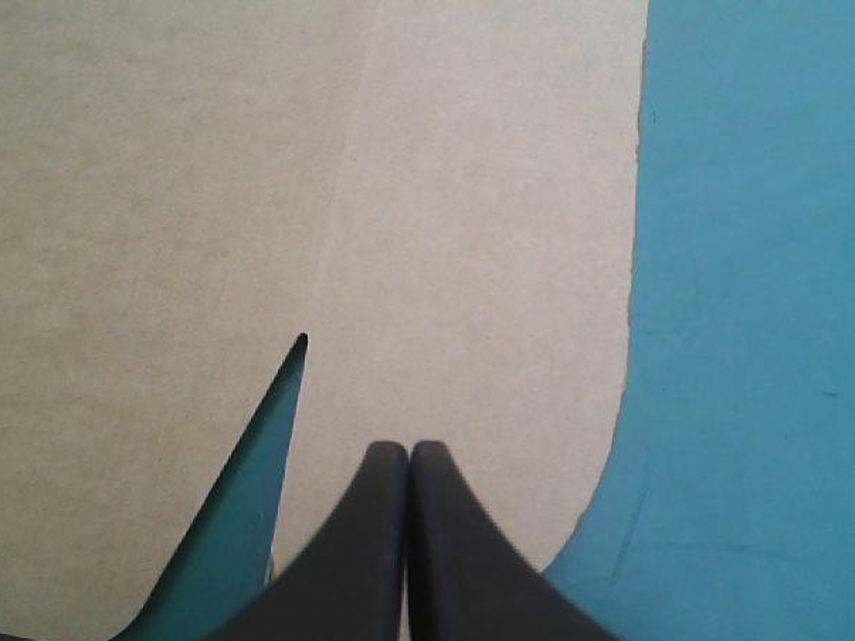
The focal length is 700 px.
<question>Is the notch at pixel <281, 385> rightward of where the gripper currently is? Yes or no?</question>
<answer>no</answer>
<question>What forward distance along the gripper's pointing direction separates the fingertips from the notch at pixel <281, 385> in meters?</question>
<answer>~0.080 m</answer>
